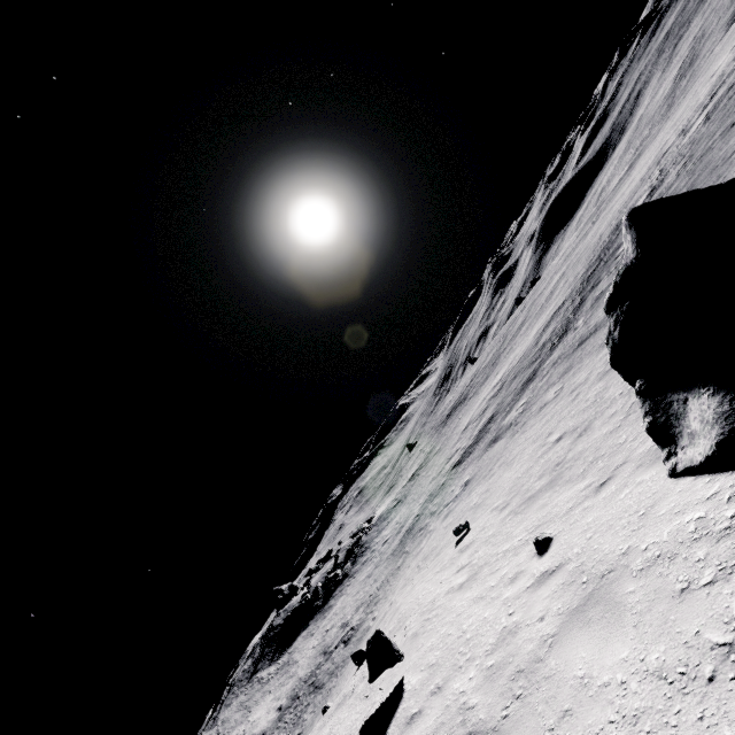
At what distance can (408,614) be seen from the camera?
8.48 metres

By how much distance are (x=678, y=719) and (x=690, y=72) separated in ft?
396

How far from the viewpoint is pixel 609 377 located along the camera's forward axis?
975cm

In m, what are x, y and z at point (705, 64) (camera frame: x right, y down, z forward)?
(23.47, -21.00, 25.50)

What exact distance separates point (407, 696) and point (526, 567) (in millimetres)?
2422

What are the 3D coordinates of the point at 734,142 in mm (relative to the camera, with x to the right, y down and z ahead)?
(11903, -7284, 11922)

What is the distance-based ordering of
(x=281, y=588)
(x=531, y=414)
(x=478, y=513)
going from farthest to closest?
1. (x=281, y=588)
2. (x=531, y=414)
3. (x=478, y=513)

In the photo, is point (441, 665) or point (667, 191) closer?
point (441, 665)

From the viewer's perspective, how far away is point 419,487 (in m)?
32.0

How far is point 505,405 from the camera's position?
20625 mm

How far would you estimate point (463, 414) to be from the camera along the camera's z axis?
35.3 m

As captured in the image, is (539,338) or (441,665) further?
(539,338)

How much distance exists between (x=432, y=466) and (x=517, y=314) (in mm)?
20133

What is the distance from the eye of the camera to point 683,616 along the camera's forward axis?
2613mm

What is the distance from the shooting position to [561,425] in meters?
10.5

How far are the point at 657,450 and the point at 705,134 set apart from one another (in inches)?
691

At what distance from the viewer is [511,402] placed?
19.8 metres

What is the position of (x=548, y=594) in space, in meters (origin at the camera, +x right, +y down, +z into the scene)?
(2.08, 2.61, 4.23)

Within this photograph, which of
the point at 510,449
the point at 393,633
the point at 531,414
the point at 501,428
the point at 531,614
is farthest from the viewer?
the point at 501,428

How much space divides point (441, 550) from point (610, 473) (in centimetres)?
825

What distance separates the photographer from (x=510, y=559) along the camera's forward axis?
6.36 meters

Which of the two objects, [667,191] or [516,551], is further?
[667,191]

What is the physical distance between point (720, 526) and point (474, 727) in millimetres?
2862
